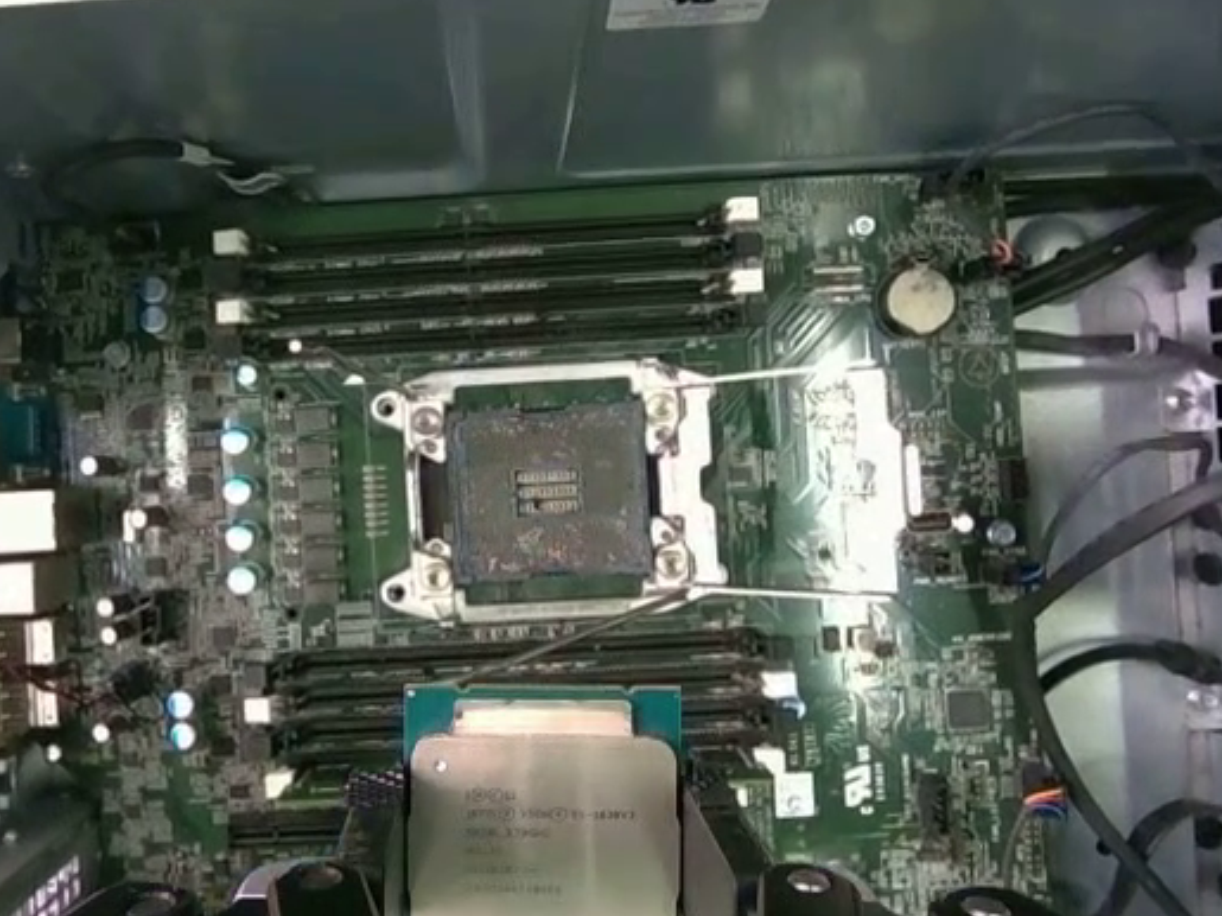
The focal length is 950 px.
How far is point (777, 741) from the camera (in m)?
0.262
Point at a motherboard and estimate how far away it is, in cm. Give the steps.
Location: (383, 444)
Endpoints: (82, 578), (1023, 541)
Size in the image = √((1023 - 82)² + (578 - 541)²) = 942 px
True size ≈ 28.3 cm
Depth = focal length × true size / size in the image = 950 × 28.3 / 942 = 28.5 cm
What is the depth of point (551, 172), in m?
0.274
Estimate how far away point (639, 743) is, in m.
0.150
